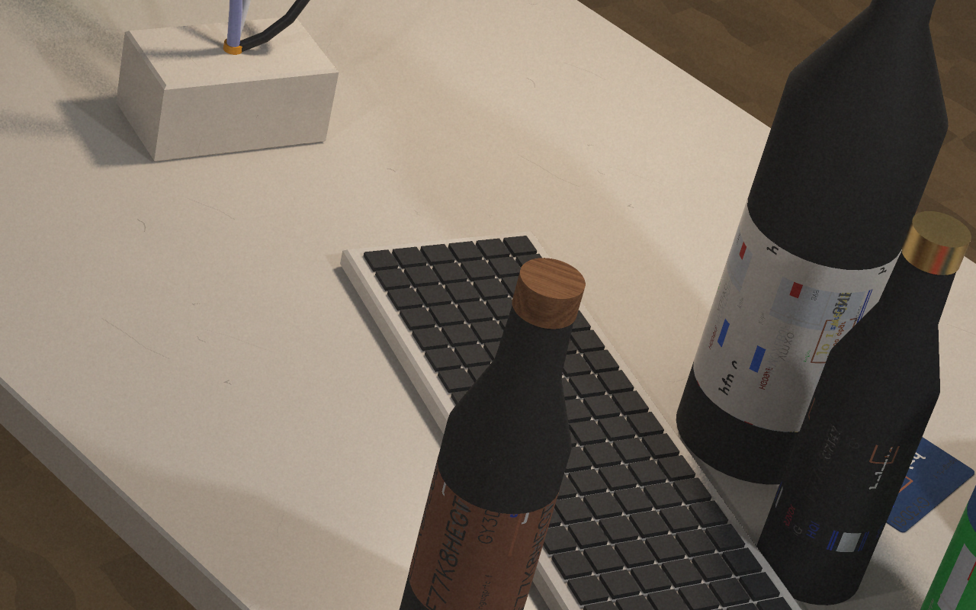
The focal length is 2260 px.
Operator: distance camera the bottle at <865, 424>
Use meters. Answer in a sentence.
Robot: Its depth is about 1.15 m.
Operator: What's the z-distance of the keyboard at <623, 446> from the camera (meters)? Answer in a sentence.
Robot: It's roughly 1.27 m from the lens.
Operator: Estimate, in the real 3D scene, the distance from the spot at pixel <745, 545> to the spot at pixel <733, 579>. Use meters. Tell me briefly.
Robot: Around 0.03 m, point to point.
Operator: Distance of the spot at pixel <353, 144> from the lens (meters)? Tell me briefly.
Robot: Looks like 1.49 m.
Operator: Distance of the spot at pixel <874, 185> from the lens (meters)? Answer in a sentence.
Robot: It's 1.17 m away.
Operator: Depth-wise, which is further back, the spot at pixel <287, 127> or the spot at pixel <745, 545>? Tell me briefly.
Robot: Looks like the spot at pixel <287, 127>.
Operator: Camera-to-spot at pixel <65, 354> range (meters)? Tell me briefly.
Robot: 1.26 m.
